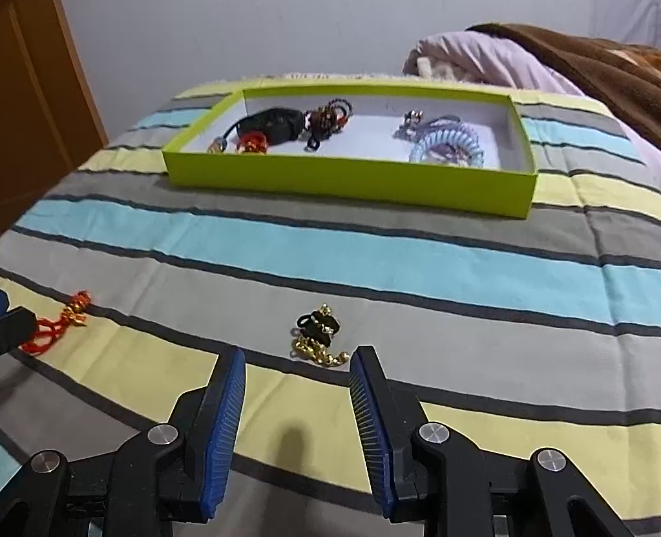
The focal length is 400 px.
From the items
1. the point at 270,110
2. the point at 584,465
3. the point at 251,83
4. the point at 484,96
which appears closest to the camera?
the point at 584,465

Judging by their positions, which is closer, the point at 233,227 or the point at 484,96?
the point at 233,227

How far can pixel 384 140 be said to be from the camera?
32.7cm

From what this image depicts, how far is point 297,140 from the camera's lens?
34.1 cm

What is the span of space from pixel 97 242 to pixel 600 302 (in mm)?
339

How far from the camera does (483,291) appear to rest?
7.89 inches

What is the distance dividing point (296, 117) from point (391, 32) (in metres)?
1.146

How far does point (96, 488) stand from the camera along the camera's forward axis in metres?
0.061

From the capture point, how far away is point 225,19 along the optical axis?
1.084 m

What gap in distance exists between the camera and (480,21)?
122.4cm

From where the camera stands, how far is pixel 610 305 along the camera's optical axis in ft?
0.592

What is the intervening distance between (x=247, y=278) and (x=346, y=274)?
0.056 m

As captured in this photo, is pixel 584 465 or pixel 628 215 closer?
pixel 584 465

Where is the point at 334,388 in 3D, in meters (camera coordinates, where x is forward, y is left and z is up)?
(0.169, -0.002, -0.053)

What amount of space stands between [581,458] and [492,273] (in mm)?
112

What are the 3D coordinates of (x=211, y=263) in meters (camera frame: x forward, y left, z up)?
(0.236, 0.073, 0.003)

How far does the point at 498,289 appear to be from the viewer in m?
0.200

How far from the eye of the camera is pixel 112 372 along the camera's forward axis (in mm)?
180

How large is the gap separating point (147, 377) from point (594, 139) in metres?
0.412

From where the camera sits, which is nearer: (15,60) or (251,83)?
(251,83)

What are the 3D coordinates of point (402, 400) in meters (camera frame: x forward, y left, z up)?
(0.093, -0.018, -0.032)

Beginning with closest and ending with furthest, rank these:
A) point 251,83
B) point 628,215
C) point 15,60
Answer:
point 628,215
point 251,83
point 15,60

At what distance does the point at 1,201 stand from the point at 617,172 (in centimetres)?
156.0
